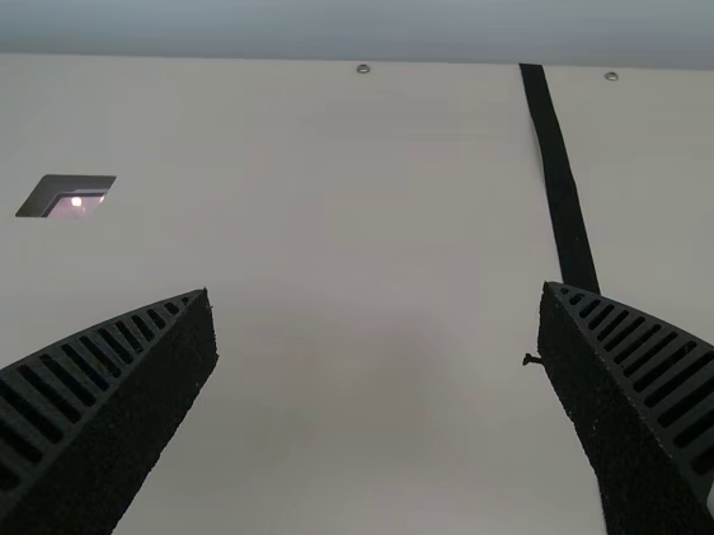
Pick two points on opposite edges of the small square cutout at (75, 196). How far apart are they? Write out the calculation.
Physical size ≈ 6.5 cm
Endpoints: (29, 195), (105, 198)
Apparent size = √((105 − 29)² + (198 − 195)²) = 76 px
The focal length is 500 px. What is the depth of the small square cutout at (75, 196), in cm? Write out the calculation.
Distance from the camera = focal length × physical size / apparent size = 500 × 6.5 / 76 = 42.8 cm
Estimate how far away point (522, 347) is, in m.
0.32
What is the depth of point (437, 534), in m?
0.25
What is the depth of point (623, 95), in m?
0.49
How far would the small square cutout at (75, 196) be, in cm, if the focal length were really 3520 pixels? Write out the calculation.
Distance from the camera = focal length × physical size / apparent size = 3520 × 6.5 / 76 = 301.1 cm
